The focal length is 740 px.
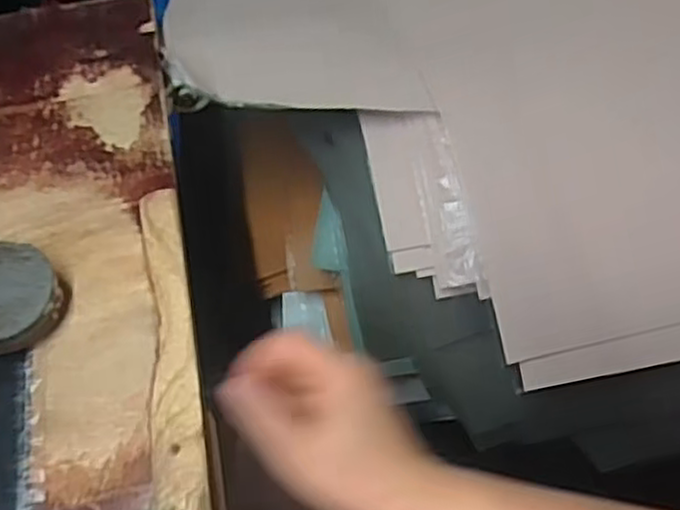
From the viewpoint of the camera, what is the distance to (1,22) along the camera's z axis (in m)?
0.61

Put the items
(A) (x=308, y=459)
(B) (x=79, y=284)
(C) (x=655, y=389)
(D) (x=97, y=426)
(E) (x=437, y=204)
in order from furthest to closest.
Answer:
(C) (x=655, y=389) > (E) (x=437, y=204) > (B) (x=79, y=284) > (D) (x=97, y=426) > (A) (x=308, y=459)

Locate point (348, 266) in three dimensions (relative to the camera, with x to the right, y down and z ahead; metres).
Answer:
(0.007, 0.011, 0.682)

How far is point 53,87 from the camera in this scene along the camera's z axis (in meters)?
0.58

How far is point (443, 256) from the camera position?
1.963 feet

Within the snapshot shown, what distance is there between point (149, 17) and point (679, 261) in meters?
0.51

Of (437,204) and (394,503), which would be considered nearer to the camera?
(394,503)

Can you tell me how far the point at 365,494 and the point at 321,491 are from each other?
0.02m

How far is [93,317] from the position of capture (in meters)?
0.47

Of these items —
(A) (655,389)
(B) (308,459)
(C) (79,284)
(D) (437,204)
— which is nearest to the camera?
(B) (308,459)

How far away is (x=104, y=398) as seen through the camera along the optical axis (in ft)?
1.46

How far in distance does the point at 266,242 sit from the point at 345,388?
0.39 m

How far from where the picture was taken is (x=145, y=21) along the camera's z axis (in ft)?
2.02

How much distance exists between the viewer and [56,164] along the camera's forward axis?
1.758ft

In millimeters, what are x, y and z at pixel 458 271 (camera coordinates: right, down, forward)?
(93, 13, 596)

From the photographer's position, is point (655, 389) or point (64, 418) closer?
point (64, 418)

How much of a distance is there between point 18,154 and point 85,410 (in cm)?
21.5

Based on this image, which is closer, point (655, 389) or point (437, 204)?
point (437, 204)

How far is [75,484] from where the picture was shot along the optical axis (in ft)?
1.37

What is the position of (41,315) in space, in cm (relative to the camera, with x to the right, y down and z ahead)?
(-18.3, 3.7, 44.2)

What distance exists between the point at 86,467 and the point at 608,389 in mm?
505

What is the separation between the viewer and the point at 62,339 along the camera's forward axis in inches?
18.30

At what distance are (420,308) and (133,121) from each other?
0.31 metres
